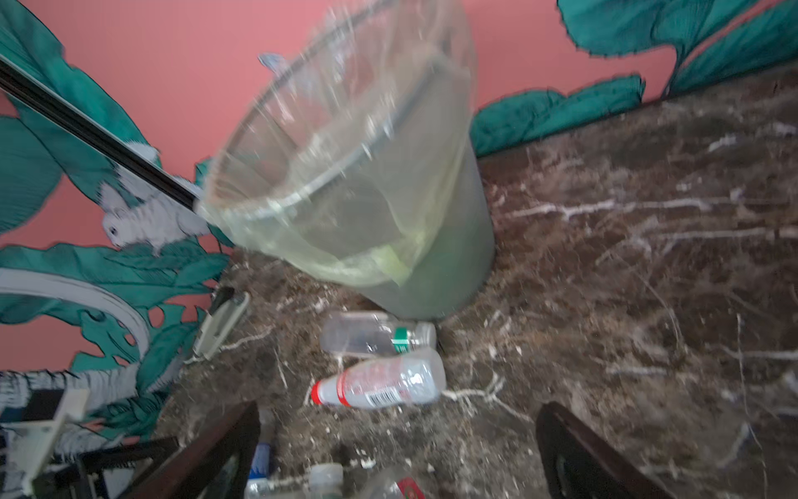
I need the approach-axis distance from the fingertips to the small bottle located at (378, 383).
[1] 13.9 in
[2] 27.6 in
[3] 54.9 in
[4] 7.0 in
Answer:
4
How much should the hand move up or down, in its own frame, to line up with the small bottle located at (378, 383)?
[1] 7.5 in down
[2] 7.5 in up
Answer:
1
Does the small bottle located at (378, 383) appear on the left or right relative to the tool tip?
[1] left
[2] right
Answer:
1
